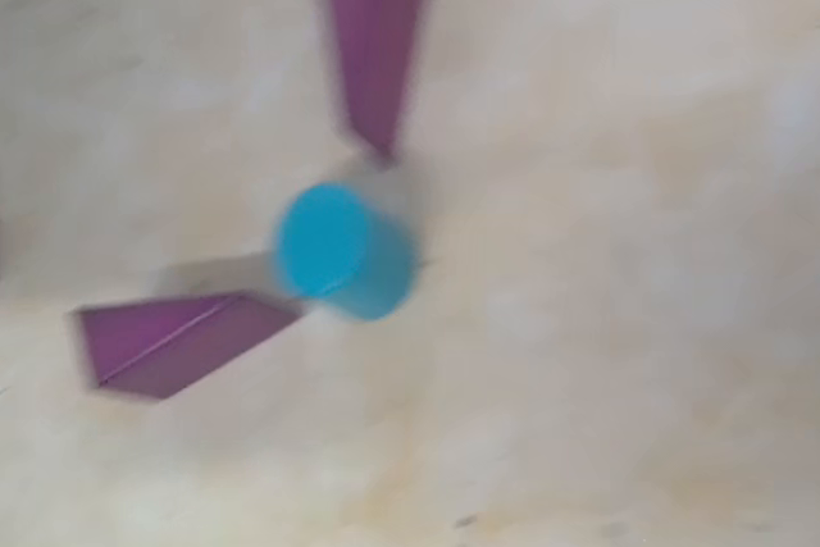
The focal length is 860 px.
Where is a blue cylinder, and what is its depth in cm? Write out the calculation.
Position in the image: (346, 255)
Endpoints: (284, 214), (404, 297)
Size in the image = √((404 - 284)² + (297 - 214)²) = 146 px
Real size ≈ 3.7 cm
Distance from the camera = focal length × real size / size in the image = 860 × 3.7 / 146 = 21.8 cm
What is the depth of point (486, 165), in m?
0.235
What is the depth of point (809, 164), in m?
0.202
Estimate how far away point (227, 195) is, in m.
0.269
